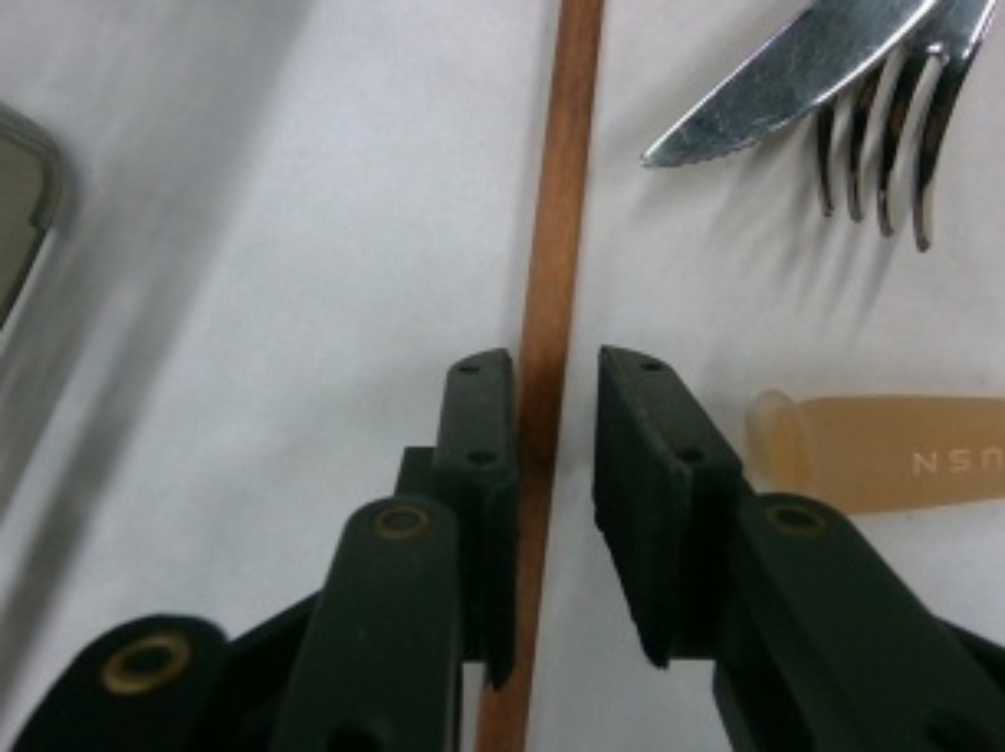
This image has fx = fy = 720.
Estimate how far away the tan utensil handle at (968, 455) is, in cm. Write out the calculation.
True size ≈ 1.5 cm
Opposite edges: (968, 501), (969, 399)
Size in the image = √((969 - 968)² + (501 - 399)²) = 102 px
Distance = focal length · true size / size in the image = 720 · 1.5 / 102 = 10.6 cm
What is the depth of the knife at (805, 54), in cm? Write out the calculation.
True size ≈ 1.3 cm
Opposite edges: (782, 27), (838, 91)
Size in the image = √((838 - 782)² + (91 - 27)²) = 85 px
Distance = focal length · true size / size in the image = 720 · 1.3 / 85 = 11.0 cm
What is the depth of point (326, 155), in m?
0.115
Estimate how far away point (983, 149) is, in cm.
11.9
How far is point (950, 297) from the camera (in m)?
0.119
